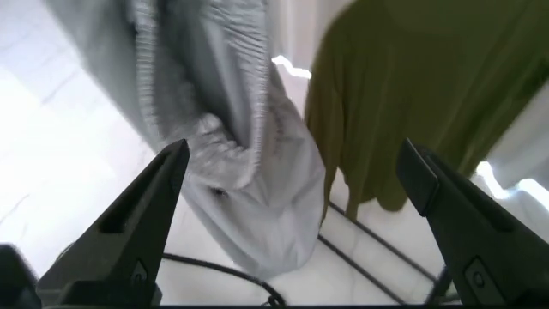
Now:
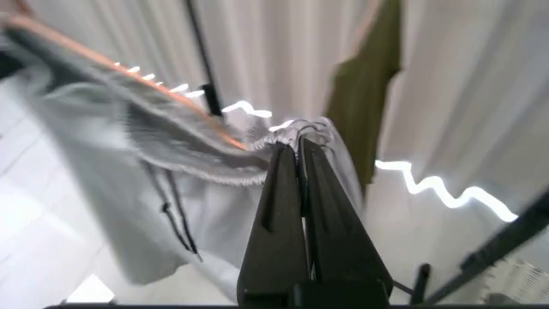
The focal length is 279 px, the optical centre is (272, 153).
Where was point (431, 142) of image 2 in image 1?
hidden
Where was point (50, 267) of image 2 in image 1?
[83, 198]
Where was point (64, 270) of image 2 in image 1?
[96, 203]
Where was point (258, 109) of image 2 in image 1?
[297, 67]
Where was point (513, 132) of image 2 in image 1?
out of view
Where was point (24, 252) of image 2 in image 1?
[61, 180]
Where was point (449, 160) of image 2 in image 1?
[506, 150]
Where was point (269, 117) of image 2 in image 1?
[310, 77]
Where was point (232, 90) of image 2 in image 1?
[274, 43]
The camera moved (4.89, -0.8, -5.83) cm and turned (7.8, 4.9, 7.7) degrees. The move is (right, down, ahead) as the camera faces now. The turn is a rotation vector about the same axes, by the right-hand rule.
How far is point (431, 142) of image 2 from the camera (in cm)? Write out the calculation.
Same point in image 1: hidden, so can't triangulate
Depth ≈ 120.0 cm
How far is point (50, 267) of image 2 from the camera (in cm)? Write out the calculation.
Same point in image 1: (83, 198)
Lens distortion: small
Without the rotation = (83, 198) rotated by (-7.8, -4.9, -7.7) degrees = (49, 272)
Parallax in y = 272 - 267 = 5 px, too small to triangulate
Depth ≈ 121.4 cm
